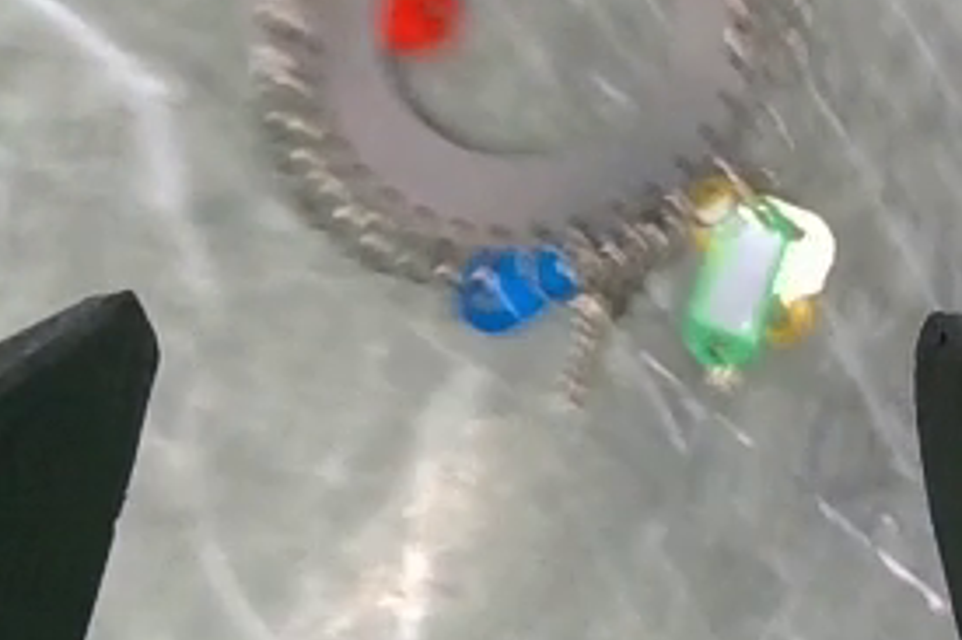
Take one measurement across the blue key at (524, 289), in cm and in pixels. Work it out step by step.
Real size ≈ 3.3 cm
Opposite edges: (458, 294), (573, 286)
Size in pixels = √((573 - 458)² + (294 - 286)²) = 115 px
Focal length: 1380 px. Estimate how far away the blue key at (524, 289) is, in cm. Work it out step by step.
Distance = focal length · real size / size in pixels = 1380 · 3.3 / 115 = 39.6 cm
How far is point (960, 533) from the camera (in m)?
0.134
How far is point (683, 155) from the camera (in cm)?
39.9
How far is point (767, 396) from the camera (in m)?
0.385
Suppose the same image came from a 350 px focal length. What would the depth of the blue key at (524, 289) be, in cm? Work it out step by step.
Distance = focal length · real size / size in pixels = 350 · 3.3 / 115 = 10.0 cm
